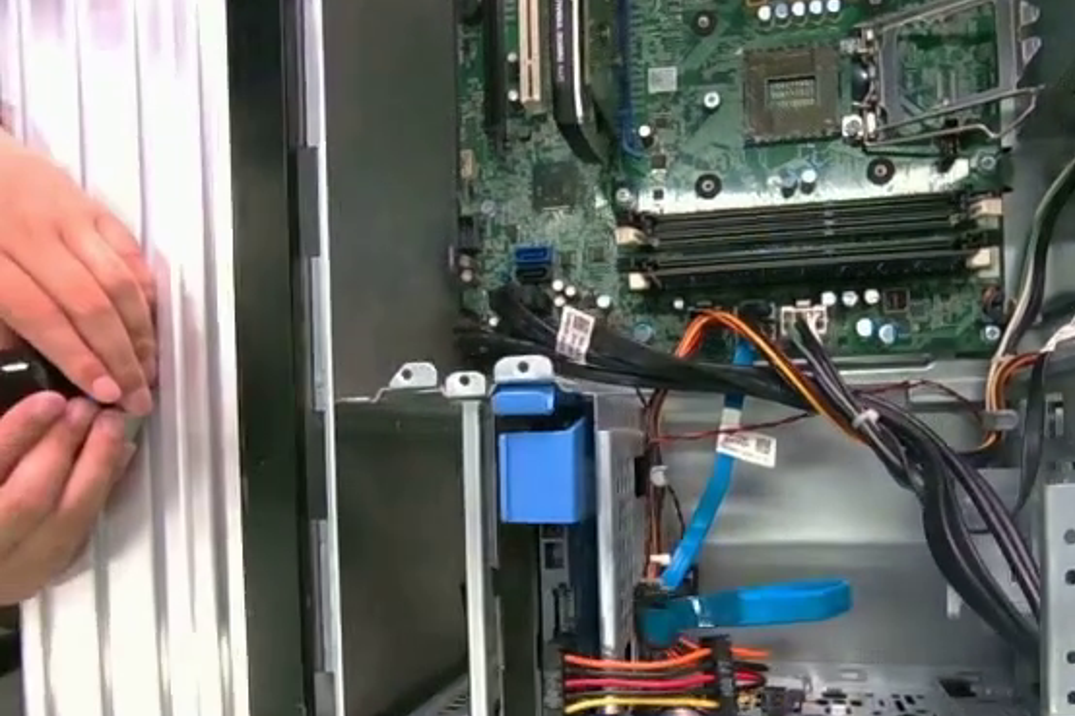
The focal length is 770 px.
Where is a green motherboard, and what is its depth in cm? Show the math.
Location: (718, 183)
Endpoints: (460, 168), (1006, 168)
Size in the image = 1006 - 460 = 546 px
Real size: about 24.6 cm
Distance from the camera = focal length * real size / size in the image = 770 * 24.6 / 546 = 34.7 cm
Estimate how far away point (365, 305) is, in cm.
25.6
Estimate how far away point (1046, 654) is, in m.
0.19
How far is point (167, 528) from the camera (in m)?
0.43
